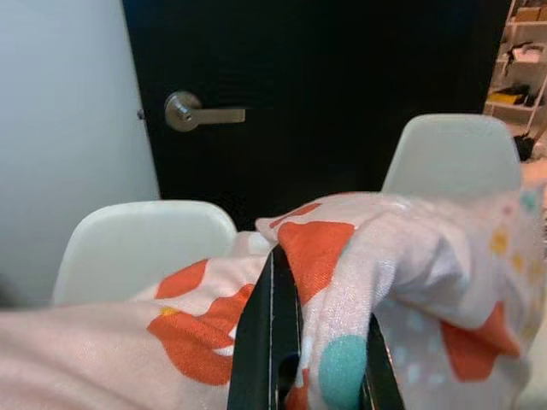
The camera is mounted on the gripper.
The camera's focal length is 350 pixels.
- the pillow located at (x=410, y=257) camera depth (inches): 3.4
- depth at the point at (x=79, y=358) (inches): 4.1
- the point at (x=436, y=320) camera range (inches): 4.9
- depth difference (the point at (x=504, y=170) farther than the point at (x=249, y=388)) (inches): 31.8
